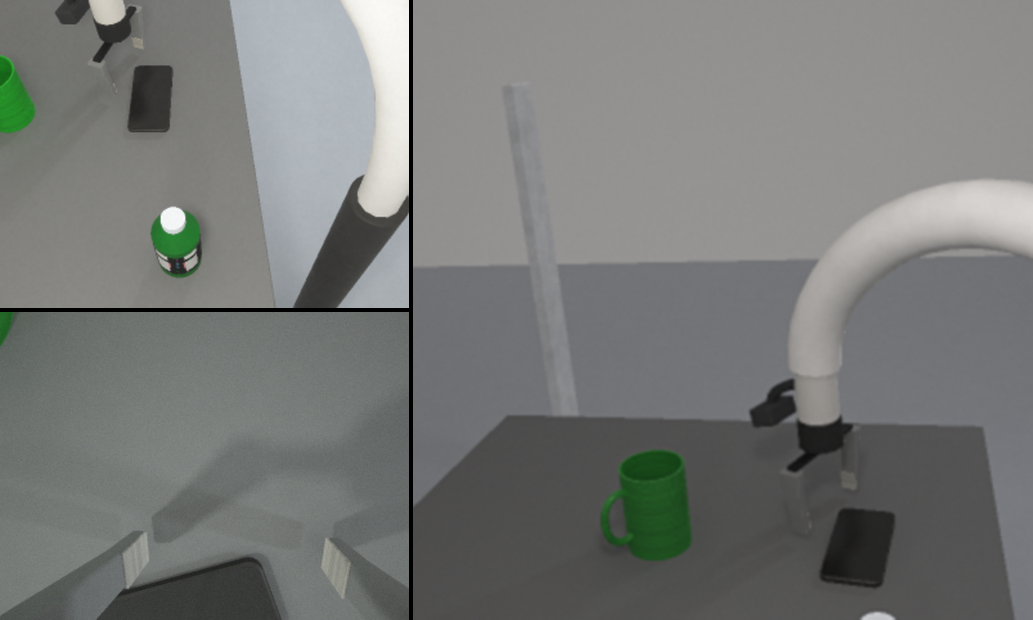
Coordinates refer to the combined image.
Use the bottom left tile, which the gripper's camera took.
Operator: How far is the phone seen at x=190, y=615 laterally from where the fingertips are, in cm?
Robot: left: 3.2 cm
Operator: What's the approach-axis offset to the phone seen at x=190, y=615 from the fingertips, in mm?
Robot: 6 mm
